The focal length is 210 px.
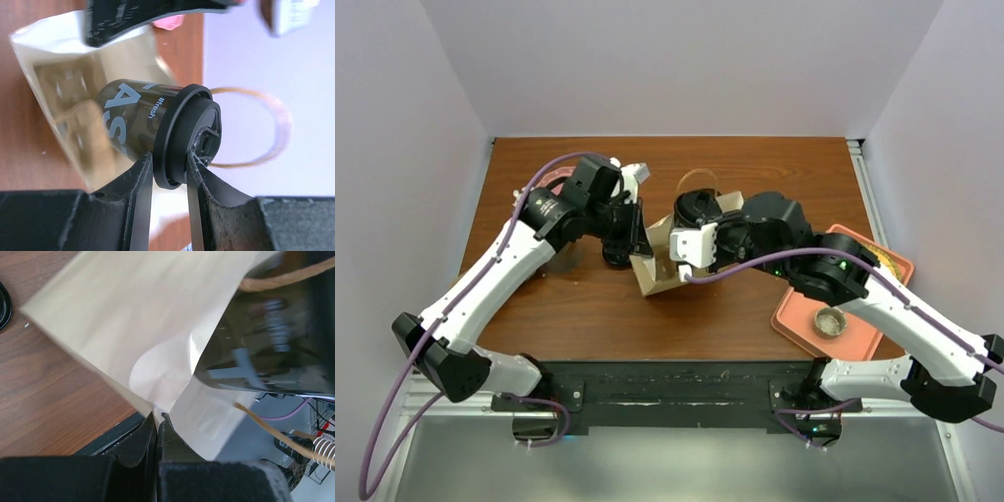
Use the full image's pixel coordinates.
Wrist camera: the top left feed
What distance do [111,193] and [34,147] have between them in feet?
1.265

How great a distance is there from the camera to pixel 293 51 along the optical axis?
0.563 metres

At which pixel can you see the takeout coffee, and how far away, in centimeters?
(131, 117), 16.3 centimeters

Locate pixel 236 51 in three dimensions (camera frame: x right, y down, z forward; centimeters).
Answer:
(21.3, -25.3, 67.1)

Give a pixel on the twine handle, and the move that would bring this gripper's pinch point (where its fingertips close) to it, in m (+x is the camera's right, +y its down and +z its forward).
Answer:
[283,126], offset (0.328, -0.024, 0.448)

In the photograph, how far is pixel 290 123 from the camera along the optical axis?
58.5cm

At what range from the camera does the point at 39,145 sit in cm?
38.6

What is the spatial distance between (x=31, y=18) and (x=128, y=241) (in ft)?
1.454

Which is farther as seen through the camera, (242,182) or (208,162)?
(242,182)

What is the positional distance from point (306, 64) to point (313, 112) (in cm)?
12.9

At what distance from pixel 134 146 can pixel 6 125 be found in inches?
12.34

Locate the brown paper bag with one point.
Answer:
(63,104)

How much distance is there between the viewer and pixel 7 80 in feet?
1.125

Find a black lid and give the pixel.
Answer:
(189, 131)

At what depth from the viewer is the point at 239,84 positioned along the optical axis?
2.211 ft

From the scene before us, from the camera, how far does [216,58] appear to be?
0.724 meters

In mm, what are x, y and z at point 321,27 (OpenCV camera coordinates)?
(380, -258, 518)

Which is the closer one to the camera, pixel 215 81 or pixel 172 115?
pixel 172 115

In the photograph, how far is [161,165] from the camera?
0.452 feet

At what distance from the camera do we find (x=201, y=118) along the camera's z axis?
5.66 inches

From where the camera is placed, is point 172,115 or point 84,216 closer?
point 84,216
